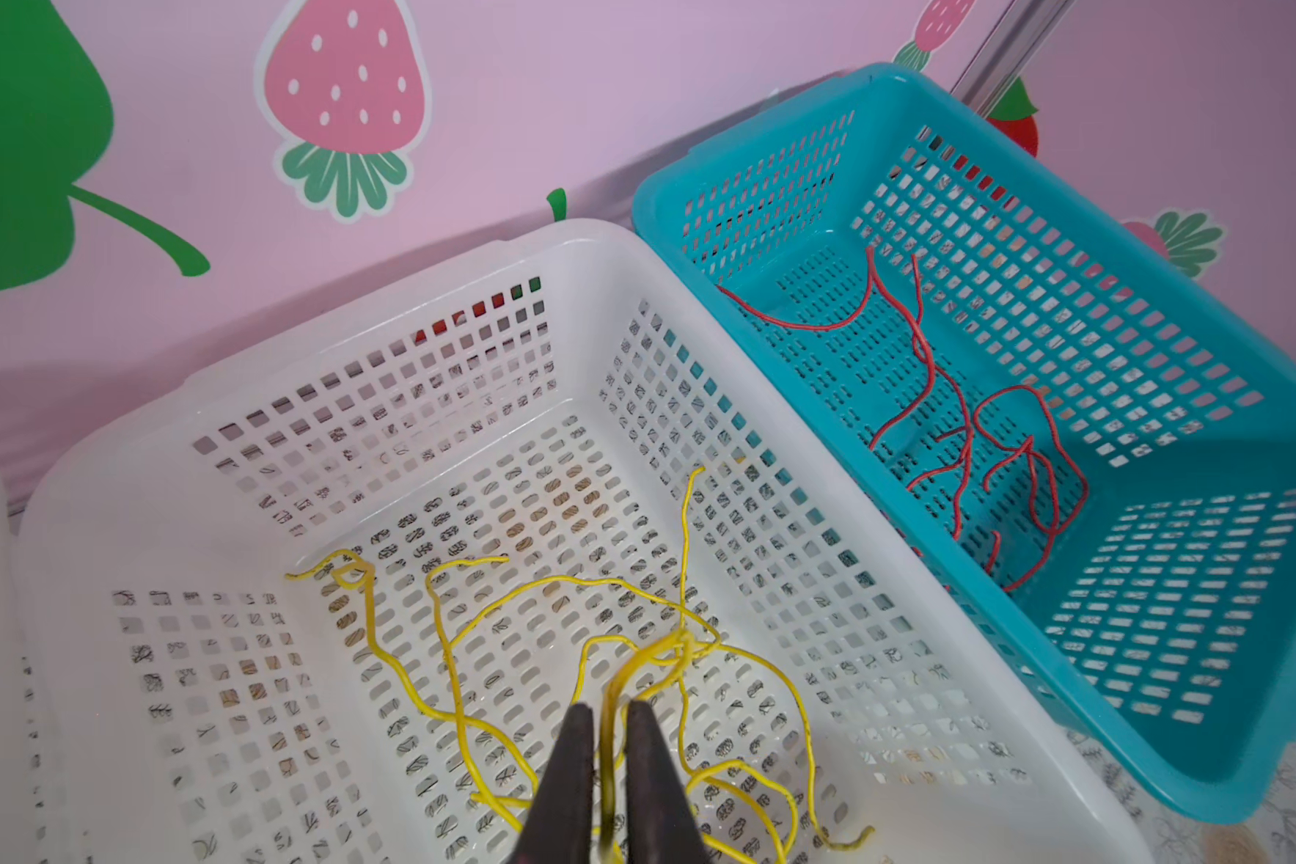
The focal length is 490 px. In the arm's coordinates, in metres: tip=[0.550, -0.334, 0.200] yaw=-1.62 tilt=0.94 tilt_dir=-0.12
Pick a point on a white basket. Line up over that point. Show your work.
White basket: at (533, 382)
Spot straight below the gripper: (573, 720)
Offset right in the image ≈ -0.030 m
Offset up in the image ≈ 0.169 m
Image right, in the arm's axes = (cos(yaw), sin(yaw)) = (cos(-1.62), sin(-1.62)) = (-0.049, -0.999)
Image up, in the arm's axes = (-sin(yaw), cos(yaw)) = (0.999, -0.049)
Move = offset right * image right + offset up * image up = -0.030 * (-0.049, -0.999) + 0.169 * (0.999, -0.049) = (0.170, 0.022) m
Target = tip + move = (0.550, -0.334) + (0.170, 0.022) = (0.720, -0.312) m
Distance to move = sqrt(0.170^2 + 0.022^2) = 0.171 m
Lined up to begin with (within 0.02 m)? 0.171 >= 0.02, so no
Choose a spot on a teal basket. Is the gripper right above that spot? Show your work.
Teal basket: at (1169, 627)
Spot straight below the gripper: (573, 720)
Offset right in the image ≈ 0.284 m
Offset up in the image ≈ 0.036 m
Image right, in the arm's axes = (cos(yaw), sin(yaw)) = (cos(-1.62), sin(-1.62)) = (-0.049, -0.999)
Image up, in the arm's axes = (-sin(yaw), cos(yaw)) = (0.999, -0.049)
Move = offset right * image right + offset up * image up = 0.284 * (-0.049, -0.999) + 0.036 * (0.999, -0.049) = (0.022, -0.285) m
Target = tip + move = (0.550, -0.334) + (0.022, -0.285) = (0.572, -0.619) m
Distance to move = sqrt(0.022^2 + (-0.285)^2) = 0.286 m
Lined up (within 0.02 m)? 0.286 >= 0.02, so no
